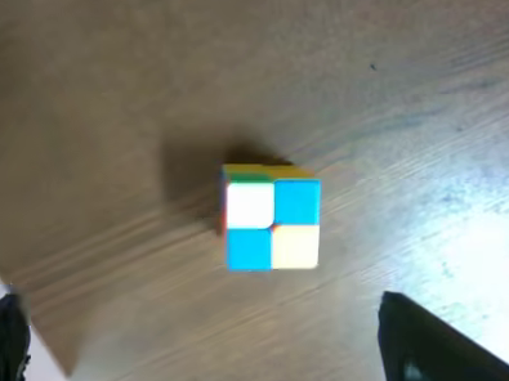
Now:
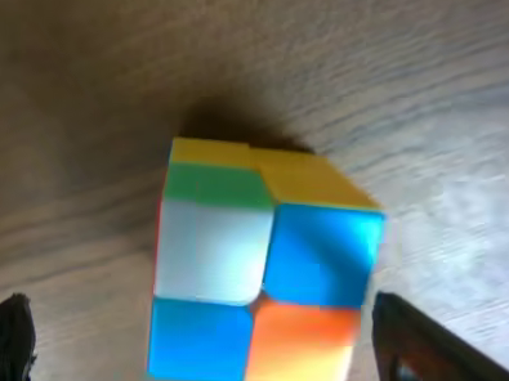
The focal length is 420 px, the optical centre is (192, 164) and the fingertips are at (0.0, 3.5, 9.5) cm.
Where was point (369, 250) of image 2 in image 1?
[316, 198]
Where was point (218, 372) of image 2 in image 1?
[260, 263]
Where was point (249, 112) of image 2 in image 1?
[259, 147]
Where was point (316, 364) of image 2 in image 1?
[302, 253]
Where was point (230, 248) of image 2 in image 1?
[258, 202]
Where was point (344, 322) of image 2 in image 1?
[310, 231]
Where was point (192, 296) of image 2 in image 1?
[245, 226]
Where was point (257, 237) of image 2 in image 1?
[268, 196]
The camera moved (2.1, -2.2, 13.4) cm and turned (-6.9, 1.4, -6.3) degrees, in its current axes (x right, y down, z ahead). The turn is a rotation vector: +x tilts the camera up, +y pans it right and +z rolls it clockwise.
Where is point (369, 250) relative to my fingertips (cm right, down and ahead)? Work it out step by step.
Same point in image 1: (316, 198)
Lens distortion: small
Corrected for the turn = (316, 198) rotated by (6.9, -1.4, 6.3) degrees = (303, 160)
Shift in y = 160 - 250 = -90 px
Pixels from centre = 160 - 164 = -4 px
Depth = (focal length * move down - pixels from centre * move ahead) / shift = (420 * (-2.2) - (-4) * 13.4) / (-90) = (-924 - (-53.6)) / (-90) = -870.4 / (-90) = 9.7 cm
Right of the camera = (x - centre x) * depth / focal length = (369 - 192) * 9.7 / 420 = 4.1 cm
Down from the camera = (y - centre y) * depth / focal length = (250 - 164) * 9.7 / 420 = 2.0 cm
From the fingertips = (right, down, depth) - fingertips = (4.1, 2.0, 9.7) - (0.0, 3.5, 9.5) = (4.1, -1.5, 0.2) cm
Would closing now pinch that exact spot? maybe
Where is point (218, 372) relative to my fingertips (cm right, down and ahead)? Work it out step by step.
Same point in image 1: (260, 263)
Lens distortion: small
Corrected for the turn = (260, 263) rotated by (6.9, -1.4, 6.3) degrees = (240, 217)
Shift in y = 217 - 372 = -155 px
Pixels from centre = 217 - 164 = 53 px
Depth = (focal length * move down - pixels from centre * move ahead) / shift = (420 * (-2.2) - 53 * 13.4) / (-155) = (-924 - 710.2) / (-155) = -1634.2 / (-155) = 10.5 cm
Right of the camera = (x - centre x) * depth / focal length = (218 - 192) * 10.5 / 420 = 0.7 cm
Down from the camera = (y - centre y) * depth / focal length = (372 - 164) * 10.5 / 420 = 5.2 cm
From the fingertips = (right, down, depth) - fingertips = (0.7, 5.2, 10.5) - (0.0, 3.5, 9.5) = (0.7, 1.7, 1.0) cm
Would closing now pinch that exact spot? no
